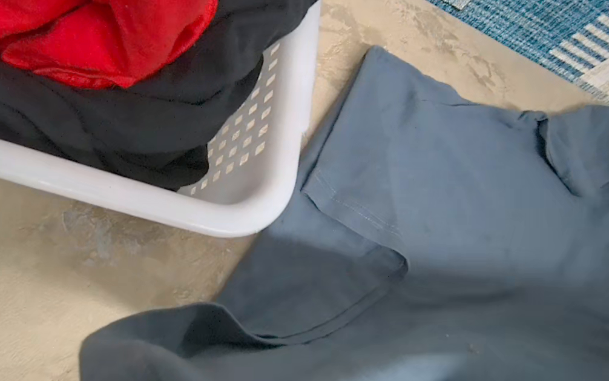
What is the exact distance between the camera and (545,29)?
58.6cm

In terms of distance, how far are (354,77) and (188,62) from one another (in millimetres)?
240

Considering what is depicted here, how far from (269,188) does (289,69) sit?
6.7cm

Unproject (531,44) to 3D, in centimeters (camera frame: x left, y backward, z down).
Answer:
(-28.4, -60.4, -17.2)

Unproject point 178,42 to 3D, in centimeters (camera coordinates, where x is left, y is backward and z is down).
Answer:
(5.6, -17.6, -6.0)

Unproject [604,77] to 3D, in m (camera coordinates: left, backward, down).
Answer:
(-0.393, -0.645, -0.137)

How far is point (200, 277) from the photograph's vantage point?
0.862 ft

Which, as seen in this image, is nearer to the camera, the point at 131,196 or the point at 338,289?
the point at 131,196

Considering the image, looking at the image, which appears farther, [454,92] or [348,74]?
[454,92]

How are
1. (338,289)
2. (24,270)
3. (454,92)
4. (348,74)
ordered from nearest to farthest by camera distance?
(24,270) < (338,289) < (348,74) < (454,92)

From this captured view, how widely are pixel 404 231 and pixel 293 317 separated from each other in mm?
138

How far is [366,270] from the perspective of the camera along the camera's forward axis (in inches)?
13.13

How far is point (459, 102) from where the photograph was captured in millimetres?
477

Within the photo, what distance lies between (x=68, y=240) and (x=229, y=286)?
107mm

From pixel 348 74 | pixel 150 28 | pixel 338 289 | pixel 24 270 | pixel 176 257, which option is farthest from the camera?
pixel 348 74

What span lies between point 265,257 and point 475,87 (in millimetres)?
335

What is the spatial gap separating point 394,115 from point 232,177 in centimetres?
23.3

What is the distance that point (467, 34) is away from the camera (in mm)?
534

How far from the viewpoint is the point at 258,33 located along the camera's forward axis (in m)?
0.203

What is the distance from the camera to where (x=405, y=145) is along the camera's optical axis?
40.7cm

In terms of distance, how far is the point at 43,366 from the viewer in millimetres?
196

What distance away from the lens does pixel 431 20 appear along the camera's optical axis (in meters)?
0.509

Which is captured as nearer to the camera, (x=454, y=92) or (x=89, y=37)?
(x=89, y=37)
